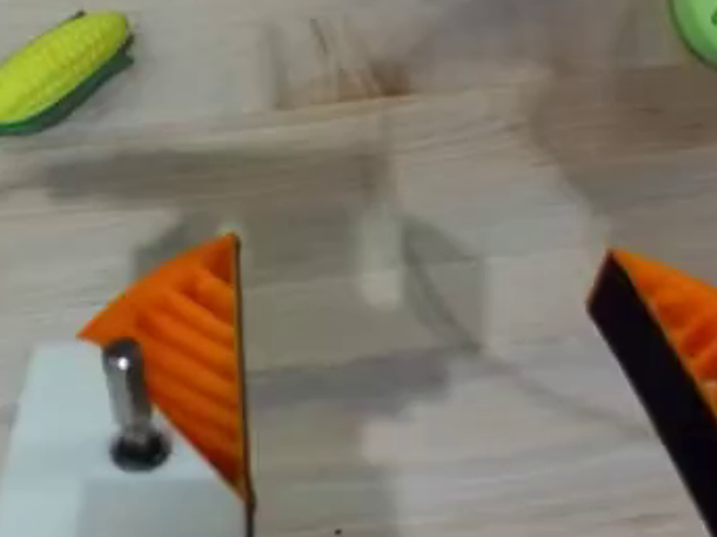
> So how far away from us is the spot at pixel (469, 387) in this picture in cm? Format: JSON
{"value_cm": 43.5}
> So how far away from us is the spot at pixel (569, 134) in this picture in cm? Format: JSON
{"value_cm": 45.3}
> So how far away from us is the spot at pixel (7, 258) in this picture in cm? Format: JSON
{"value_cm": 38.7}
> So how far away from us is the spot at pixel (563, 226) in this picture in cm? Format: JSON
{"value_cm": 45.0}
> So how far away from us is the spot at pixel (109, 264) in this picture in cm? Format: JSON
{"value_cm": 39.8}
